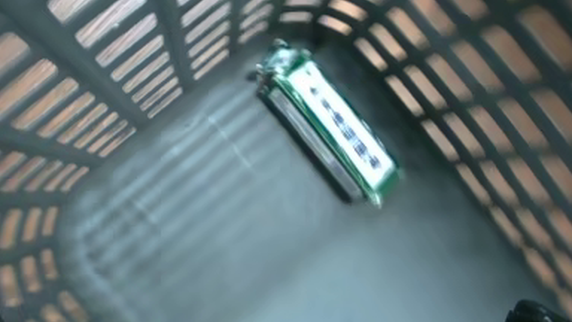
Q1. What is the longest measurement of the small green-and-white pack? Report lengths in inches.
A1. 4.3 in.

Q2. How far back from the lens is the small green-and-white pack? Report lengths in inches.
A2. 11.3 in.

